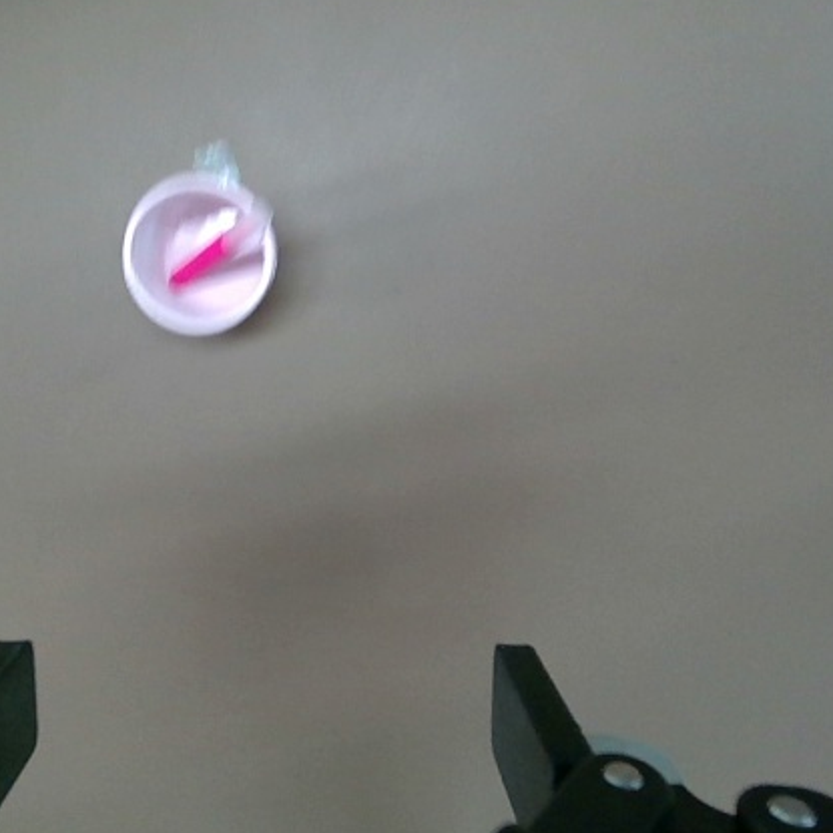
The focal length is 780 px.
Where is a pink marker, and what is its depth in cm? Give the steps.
Location: (243, 237)
Opposite edges: (178, 288), (270, 213)
Size in the image = √((270 - 178)² + (288 - 213)²) = 119 px
True size ≈ 8.1 cm
Depth = focal length × true size / size in the image = 780 × 8.1 / 119 = 53.1 cm
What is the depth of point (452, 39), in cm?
53.0
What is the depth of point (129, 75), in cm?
54.3
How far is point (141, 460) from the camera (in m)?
0.581
